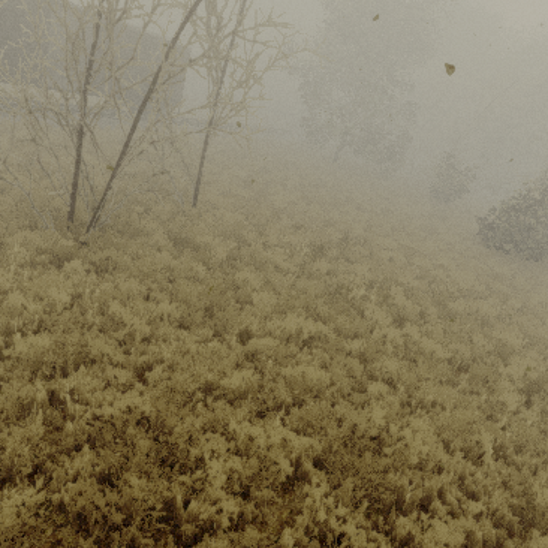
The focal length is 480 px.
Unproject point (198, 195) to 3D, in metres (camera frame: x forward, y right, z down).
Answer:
(16.03, -2.46, -2.62)

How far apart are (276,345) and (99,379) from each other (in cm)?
281

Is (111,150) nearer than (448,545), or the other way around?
(448,545)

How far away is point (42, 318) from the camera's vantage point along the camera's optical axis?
744 centimetres

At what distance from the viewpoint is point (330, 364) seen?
8.15m

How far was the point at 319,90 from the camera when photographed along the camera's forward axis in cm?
3477

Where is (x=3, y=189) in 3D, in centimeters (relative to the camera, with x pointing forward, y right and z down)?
(1304, -709, -224)

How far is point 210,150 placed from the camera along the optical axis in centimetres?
2610

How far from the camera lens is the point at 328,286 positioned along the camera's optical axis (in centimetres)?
1202

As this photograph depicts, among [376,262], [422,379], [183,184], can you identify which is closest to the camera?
[422,379]

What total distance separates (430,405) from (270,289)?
415cm

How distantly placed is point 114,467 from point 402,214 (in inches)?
813

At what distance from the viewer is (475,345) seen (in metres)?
10.5

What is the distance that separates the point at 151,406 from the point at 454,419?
4.43 metres

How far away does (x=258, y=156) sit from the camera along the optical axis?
92.9 ft

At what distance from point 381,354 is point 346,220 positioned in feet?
34.5

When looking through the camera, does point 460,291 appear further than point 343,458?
Yes

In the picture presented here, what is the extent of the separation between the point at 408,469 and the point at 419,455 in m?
0.24

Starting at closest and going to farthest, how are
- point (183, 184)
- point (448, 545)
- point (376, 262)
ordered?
1. point (448, 545)
2. point (376, 262)
3. point (183, 184)

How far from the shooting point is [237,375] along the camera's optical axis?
6.78 metres

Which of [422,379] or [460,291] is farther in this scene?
[460,291]
